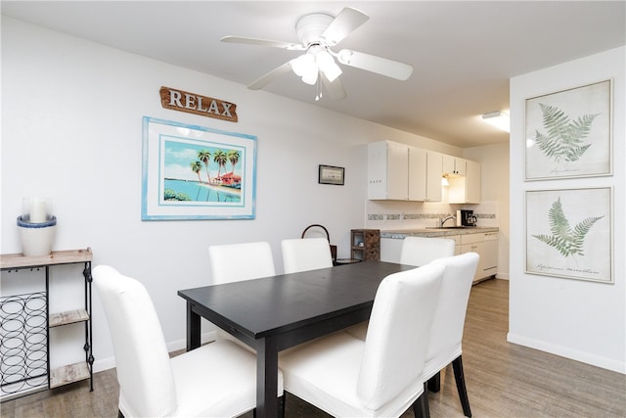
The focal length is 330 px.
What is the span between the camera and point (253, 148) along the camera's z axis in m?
3.18

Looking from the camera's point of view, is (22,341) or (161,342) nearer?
(161,342)

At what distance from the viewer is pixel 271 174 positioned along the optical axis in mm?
3350

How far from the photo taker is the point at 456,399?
2049mm

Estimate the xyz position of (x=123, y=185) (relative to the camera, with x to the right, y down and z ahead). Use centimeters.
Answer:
(-144, -18, 248)

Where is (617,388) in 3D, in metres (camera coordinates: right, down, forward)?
(2.05, 1.20, 2.19)

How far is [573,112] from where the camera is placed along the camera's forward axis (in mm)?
2615

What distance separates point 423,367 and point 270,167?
237 cm

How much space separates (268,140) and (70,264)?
1952mm

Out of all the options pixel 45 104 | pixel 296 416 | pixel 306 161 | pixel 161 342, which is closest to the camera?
pixel 161 342

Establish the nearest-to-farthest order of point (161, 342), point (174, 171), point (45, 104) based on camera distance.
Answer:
point (161, 342) < point (45, 104) < point (174, 171)

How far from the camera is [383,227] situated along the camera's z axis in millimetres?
4613

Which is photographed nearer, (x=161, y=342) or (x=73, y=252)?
(x=161, y=342)

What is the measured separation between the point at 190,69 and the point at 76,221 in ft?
4.95

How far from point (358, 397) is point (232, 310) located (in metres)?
0.63

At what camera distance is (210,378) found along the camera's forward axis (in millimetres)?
1371

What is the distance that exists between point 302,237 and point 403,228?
1998 mm

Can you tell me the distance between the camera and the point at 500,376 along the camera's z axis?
7.65ft

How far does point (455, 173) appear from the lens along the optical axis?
5266mm

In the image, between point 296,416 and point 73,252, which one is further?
point 73,252

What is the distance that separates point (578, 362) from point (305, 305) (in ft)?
8.10

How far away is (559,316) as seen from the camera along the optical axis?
271 centimetres

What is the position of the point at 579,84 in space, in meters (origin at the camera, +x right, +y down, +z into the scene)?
(2.12, -0.99, 2.59)
